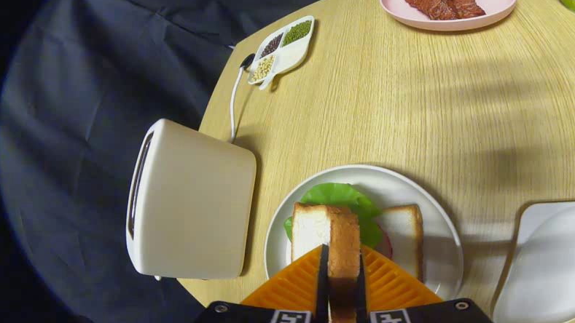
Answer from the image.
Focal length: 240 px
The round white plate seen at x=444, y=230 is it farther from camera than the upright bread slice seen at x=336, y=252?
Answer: Yes
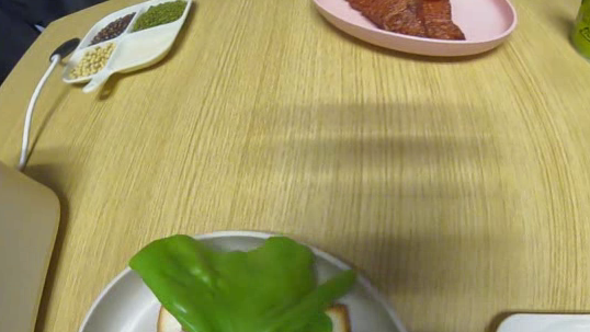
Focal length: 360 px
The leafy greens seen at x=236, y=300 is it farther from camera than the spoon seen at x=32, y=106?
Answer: No
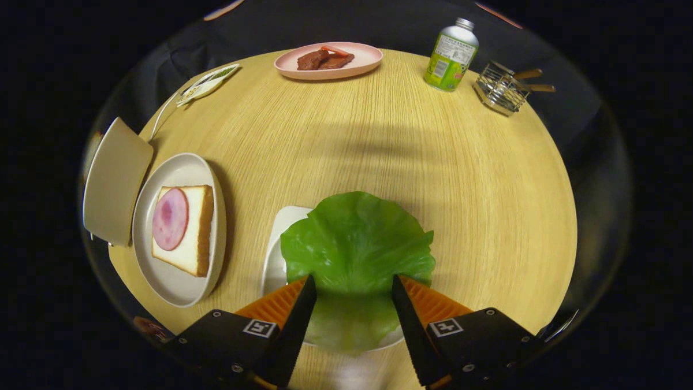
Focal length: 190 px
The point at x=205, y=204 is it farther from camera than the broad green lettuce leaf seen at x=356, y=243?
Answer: Yes
